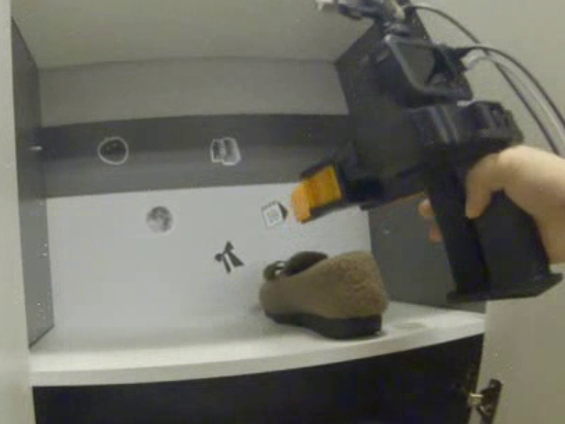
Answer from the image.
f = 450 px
### Range to the point at (x=184, y=279) (cm)? No need to be exact. Reply in plain English.
It's roughly 63 cm from the lens.

### How far into the scene is the point at (x=58, y=133), counting from the camera (cm)? No need to be exact. Reply in plain English.
Depth: 59 cm.

### Give me the range from the camera to the point at (x=153, y=409). (in cm) No need to be exact. Reply in plain English.
Somewhere near 54 cm.

### Identify the one closer to the camera: the point at (x=269, y=126) or the point at (x=392, y=398). Reply in plain English.
Closer: the point at (x=392, y=398)

### Tell me how far into the scene the point at (x=101, y=2) sits, measured from the camera. (in cm) No need to be exact. Reply in plain English.
Around 47 cm.

### Depth of the point at (x=377, y=373) from the viewer (cm)? No need to be exact. Reply in plain English.
67 cm.

### For the log: distance between the point at (x=58, y=133) and the point at (x=392, y=398) (cm)? No need to be exact. Reply in plain English.
I'd say 67 cm.

